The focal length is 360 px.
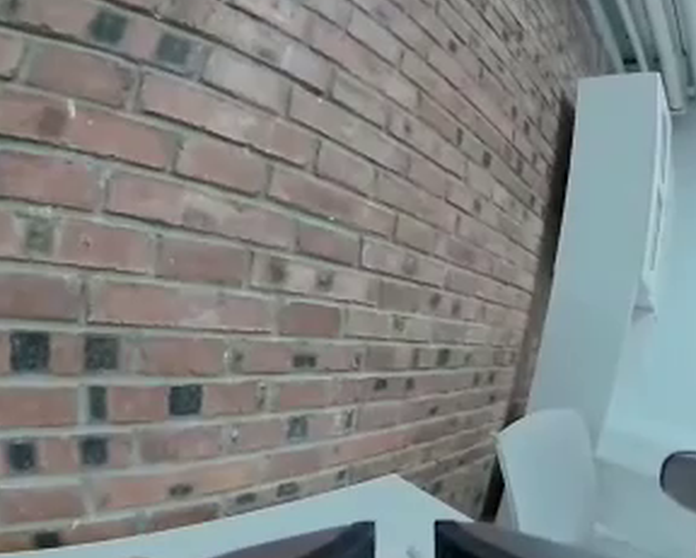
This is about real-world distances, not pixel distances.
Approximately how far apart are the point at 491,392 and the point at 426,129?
2.345ft

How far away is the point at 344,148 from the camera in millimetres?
563

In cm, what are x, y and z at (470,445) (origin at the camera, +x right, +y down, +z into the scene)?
(33.5, 46.1, 90.3)

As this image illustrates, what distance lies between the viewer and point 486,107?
31.41 inches

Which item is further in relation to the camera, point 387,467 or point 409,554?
point 387,467

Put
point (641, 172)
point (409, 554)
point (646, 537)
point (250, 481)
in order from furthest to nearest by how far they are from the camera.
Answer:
point (641, 172) → point (646, 537) → point (250, 481) → point (409, 554)

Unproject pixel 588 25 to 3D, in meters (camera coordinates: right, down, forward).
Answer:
(0.970, -1.148, 1.256)

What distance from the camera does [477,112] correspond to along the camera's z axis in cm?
77.6

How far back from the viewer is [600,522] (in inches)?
27.35

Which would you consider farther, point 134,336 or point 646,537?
point 646,537

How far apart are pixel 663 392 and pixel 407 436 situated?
5.427 feet

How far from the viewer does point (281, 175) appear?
503 millimetres

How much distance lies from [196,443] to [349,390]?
265 millimetres

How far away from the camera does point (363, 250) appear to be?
0.604 meters

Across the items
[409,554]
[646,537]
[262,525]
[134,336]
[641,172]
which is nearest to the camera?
[409,554]

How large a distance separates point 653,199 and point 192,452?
3.961 feet

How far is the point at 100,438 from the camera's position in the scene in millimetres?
370

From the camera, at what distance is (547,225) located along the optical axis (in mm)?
1076

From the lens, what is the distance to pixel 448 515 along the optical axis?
1.656ft

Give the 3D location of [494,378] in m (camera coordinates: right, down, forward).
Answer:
(0.413, 0.275, 0.950)

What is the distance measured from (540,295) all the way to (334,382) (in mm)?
838

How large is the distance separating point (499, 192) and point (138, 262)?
788mm

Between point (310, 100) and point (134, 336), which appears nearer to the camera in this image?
point (134, 336)
